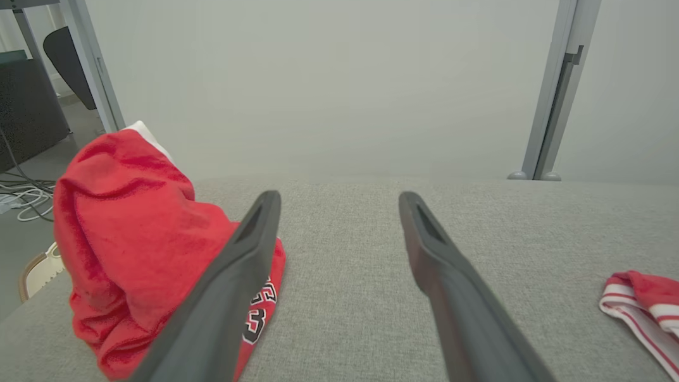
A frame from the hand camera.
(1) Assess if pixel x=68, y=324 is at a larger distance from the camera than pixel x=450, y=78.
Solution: no
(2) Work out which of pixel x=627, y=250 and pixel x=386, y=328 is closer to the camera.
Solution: That's pixel x=386, y=328.
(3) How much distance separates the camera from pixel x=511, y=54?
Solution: The depth is 550 millimeters.
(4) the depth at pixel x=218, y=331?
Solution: Somewhere near 65 millimeters.
